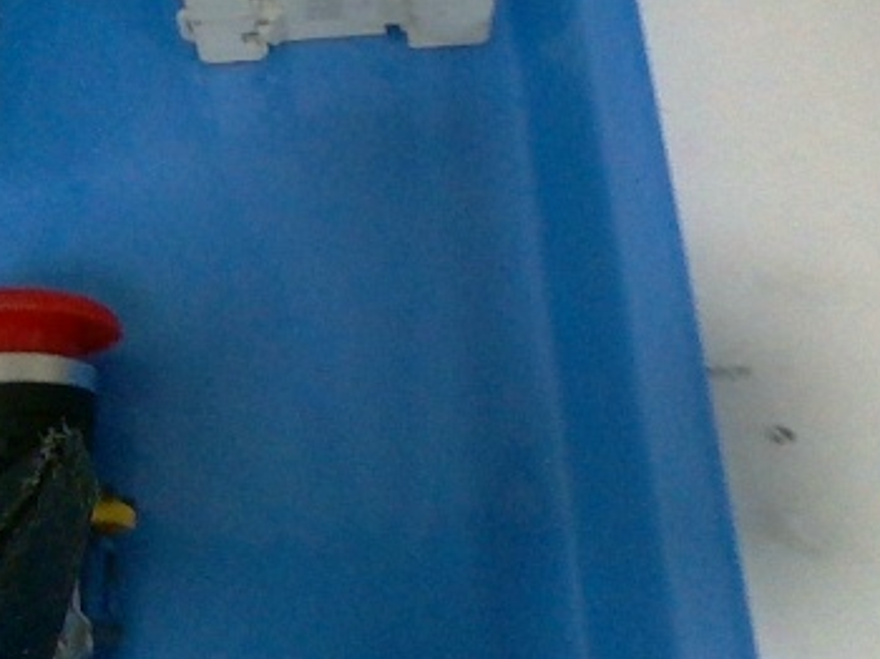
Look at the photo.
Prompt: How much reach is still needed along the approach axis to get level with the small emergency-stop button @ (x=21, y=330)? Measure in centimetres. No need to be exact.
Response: In the gripper's forward direction, the gap from the tips to the small emergency-stop button @ (x=21, y=330) measures 7 cm.

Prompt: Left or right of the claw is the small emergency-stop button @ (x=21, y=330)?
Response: Compared with the jaws, the small emergency-stop button @ (x=21, y=330) is off to the left.

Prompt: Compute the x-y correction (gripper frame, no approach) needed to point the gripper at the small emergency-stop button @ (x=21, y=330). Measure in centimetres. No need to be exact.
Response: To center the small emergency-stop button @ (x=21, y=330) on the tool axis, the gripper moves 8 cm to the left and 4 cm down.

